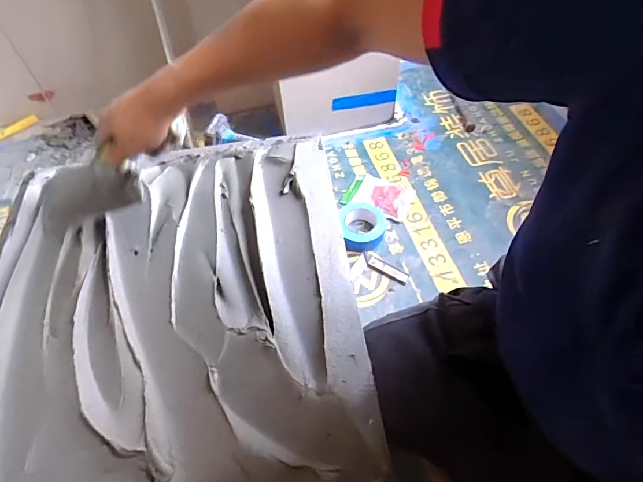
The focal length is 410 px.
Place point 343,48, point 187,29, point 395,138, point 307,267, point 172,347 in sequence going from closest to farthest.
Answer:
point 343,48 < point 172,347 < point 307,267 < point 187,29 < point 395,138

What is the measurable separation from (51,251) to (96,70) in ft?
3.146

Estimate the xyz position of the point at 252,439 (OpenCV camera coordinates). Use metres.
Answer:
(-0.072, 0.208, 0.429)

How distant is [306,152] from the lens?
0.693 meters

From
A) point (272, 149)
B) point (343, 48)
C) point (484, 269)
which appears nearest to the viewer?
point (343, 48)

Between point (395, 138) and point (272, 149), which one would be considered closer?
point (272, 149)

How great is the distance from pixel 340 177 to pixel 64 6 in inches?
35.22

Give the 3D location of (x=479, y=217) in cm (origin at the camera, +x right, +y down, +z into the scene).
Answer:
(41.1, -6.2, 106.8)

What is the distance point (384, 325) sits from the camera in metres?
0.667

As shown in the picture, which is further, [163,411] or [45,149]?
[45,149]

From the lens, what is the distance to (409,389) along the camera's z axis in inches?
21.38

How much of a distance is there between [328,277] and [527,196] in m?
0.809

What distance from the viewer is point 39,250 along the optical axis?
1.943ft

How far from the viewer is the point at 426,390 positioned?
533 mm

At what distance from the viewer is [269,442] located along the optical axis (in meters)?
0.428

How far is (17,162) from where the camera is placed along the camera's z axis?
125.1 cm

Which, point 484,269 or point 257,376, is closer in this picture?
point 257,376

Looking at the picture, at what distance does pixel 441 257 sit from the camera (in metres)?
1.001

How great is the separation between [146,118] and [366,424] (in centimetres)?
41.3

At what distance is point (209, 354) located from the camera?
49.3cm

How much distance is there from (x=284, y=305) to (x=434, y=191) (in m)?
0.736

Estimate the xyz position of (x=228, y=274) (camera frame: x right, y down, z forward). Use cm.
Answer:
(-12.7, 4.6, 55.8)

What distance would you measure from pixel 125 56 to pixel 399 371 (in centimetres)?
126.1
